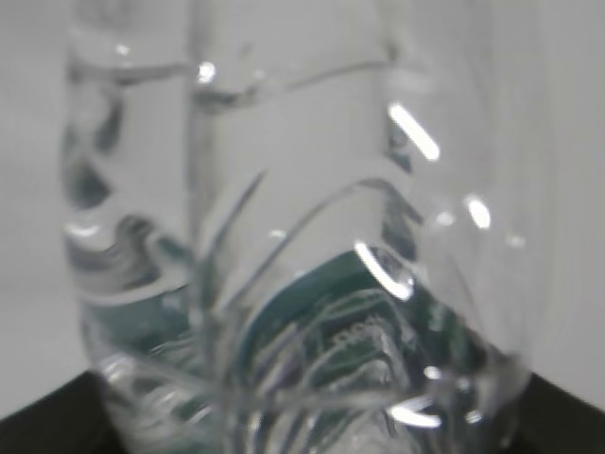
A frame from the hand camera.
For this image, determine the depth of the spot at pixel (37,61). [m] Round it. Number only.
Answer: 0.29
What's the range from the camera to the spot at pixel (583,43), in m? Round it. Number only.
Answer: 0.38
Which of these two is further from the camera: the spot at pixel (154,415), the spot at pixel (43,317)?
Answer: spot at pixel (43,317)
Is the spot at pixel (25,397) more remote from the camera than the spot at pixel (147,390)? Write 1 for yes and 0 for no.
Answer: 1
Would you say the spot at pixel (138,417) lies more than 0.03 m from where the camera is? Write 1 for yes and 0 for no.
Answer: 1
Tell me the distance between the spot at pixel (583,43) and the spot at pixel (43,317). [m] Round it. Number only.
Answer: 0.46
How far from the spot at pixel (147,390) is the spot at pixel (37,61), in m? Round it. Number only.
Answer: 0.28
